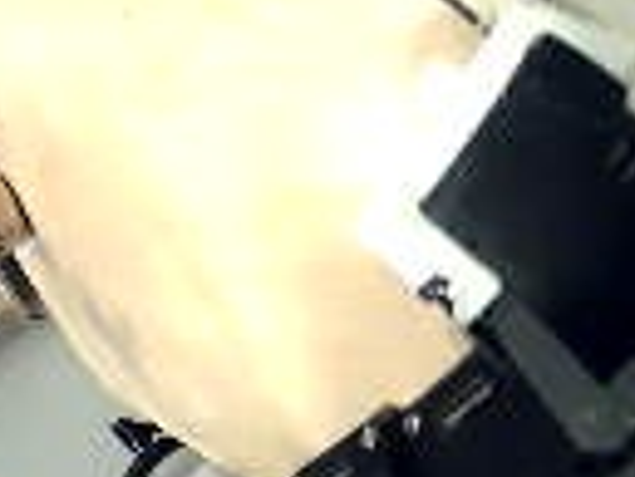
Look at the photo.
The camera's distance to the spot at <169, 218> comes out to 17.4 cm.
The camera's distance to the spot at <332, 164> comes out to 11.0 cm.
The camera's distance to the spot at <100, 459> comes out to 208.6 cm.
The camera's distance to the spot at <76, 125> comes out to 18.5 cm.
